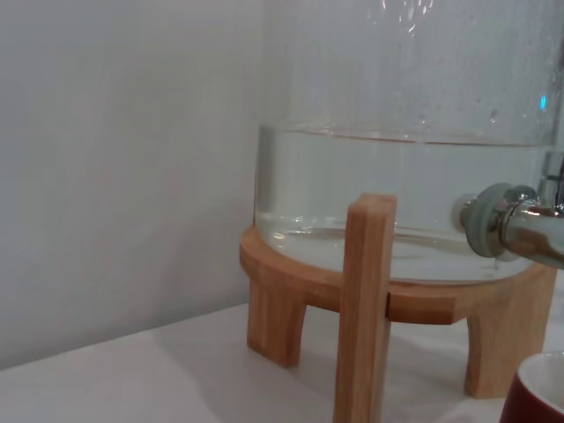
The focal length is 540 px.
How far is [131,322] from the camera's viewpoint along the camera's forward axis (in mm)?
400

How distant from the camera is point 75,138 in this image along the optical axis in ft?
1.120

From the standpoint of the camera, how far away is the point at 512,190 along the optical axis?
22.4cm

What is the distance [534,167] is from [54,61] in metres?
0.269

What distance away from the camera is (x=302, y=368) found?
354 millimetres

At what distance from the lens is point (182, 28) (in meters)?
0.363

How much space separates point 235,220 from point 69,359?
0.157m

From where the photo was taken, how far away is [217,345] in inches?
14.95

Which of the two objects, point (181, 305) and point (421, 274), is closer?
point (421, 274)

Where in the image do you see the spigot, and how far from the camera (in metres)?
(516,230), 0.215 metres

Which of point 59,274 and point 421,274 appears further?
point 59,274

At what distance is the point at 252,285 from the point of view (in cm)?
36.3

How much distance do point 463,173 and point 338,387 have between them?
10.3cm

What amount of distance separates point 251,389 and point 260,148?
0.150 metres

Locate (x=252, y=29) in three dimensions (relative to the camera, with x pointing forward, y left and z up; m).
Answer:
(0.392, 0.017, 0.134)

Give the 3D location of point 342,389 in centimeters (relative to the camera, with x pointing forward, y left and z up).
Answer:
(20.9, -2.6, -6.8)

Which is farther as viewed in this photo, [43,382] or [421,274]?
[43,382]

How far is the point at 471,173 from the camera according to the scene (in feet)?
0.751
